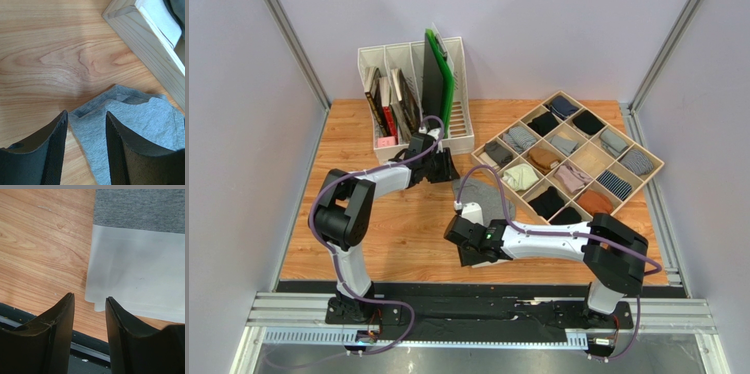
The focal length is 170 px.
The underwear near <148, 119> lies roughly 11.3 cm from the fingertips.
